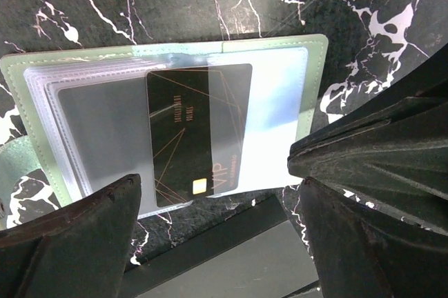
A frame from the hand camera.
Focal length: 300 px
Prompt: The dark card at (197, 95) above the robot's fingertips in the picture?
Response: Yes

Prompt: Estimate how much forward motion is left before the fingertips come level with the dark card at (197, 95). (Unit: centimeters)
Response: 3.9cm

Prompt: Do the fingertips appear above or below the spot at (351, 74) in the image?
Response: Below

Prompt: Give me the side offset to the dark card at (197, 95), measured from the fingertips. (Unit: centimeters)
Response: Left by 1.1cm

